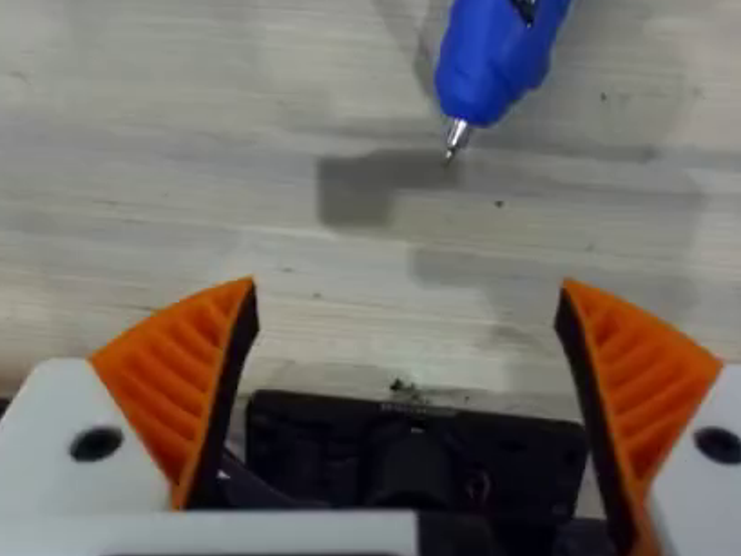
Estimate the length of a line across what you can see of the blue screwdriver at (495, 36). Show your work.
Real span ~ 4.7 cm
Edge pixels: (448, 17), (550, 60)
Span in pixels = sqrt((550 - 448)**2 + (60 - 17)**2) = 111 px
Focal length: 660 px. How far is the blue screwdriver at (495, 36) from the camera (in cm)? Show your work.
Distance = focal length * real span / span in pixels = 660 * 4.7 / 111 = 27.9 cm
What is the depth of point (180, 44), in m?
0.32
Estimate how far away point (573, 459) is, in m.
0.39
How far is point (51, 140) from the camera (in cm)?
34.5
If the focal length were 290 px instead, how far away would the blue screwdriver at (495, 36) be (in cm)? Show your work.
Distance = focal length * real span / span in pixels = 290 * 4.7 / 111 = 12.3 cm
